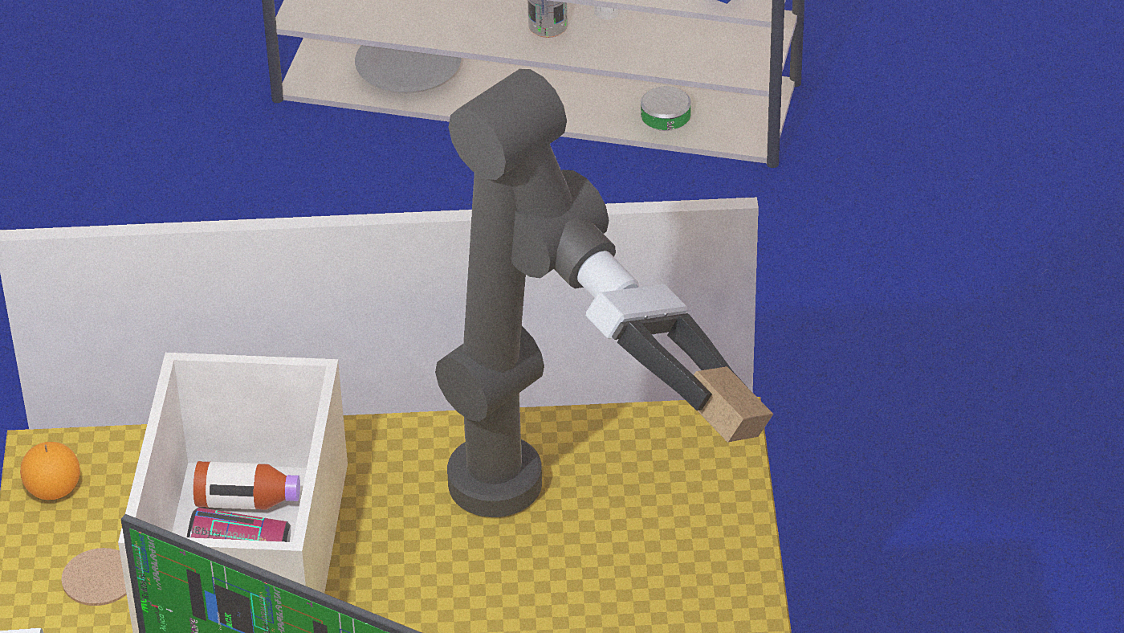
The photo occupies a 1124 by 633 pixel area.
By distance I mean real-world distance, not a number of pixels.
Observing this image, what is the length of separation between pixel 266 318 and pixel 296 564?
22.83 inches

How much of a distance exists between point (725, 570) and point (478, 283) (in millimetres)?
455

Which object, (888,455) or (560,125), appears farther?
(888,455)

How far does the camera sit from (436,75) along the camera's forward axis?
546.1cm

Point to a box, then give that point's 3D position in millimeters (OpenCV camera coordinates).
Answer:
[732,406], at (174, 92, 3250)

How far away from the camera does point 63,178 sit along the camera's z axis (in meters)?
5.308

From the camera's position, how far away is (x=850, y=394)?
4.892 metres

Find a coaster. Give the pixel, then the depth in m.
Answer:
(95, 577), 3.618 m

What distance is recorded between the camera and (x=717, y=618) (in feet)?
11.680

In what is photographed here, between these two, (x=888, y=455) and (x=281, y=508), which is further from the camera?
(x=888, y=455)

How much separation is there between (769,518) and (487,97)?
682 mm

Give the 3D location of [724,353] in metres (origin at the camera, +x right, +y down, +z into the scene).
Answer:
(0.205, 0.047, 4.016)

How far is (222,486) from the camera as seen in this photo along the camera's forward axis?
3.661m

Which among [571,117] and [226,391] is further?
[571,117]

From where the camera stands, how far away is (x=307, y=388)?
3654 mm

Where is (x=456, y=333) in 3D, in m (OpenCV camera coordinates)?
(-0.132, 0.022, 3.972)

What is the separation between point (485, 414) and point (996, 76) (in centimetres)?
214.2

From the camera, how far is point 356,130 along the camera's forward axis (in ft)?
17.674

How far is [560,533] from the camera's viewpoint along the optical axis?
3.661 metres
